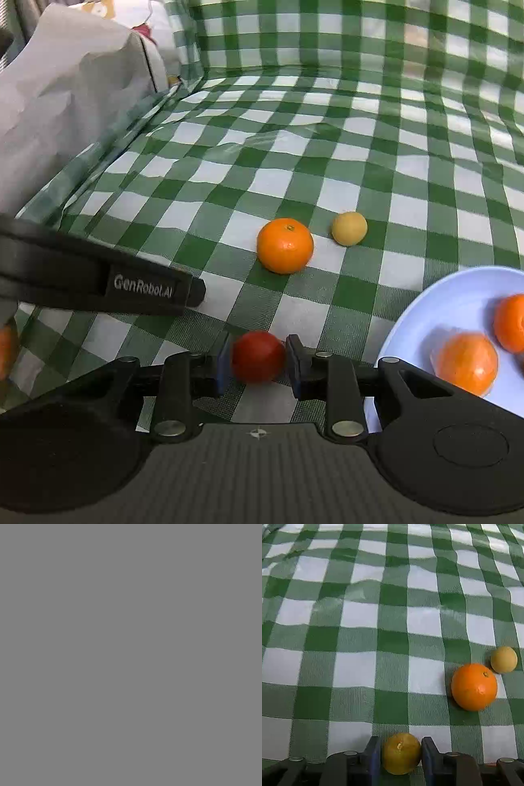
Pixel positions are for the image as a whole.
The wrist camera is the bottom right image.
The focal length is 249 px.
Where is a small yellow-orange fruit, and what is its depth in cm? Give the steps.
Location: (401, 754)
Edge pixels: (401, 732), (401, 775)
Span in pixels = 775 - 732 = 43 px
Real span ≈ 2.6 cm
Distance from the camera = focal length · real span / span in pixels = 249 · 2.6 / 43 = 15.1 cm
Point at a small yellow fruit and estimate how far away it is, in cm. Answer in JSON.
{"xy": [503, 659], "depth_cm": 21.3}
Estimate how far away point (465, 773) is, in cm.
8.1
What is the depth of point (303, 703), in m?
0.172
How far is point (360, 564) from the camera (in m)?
0.244
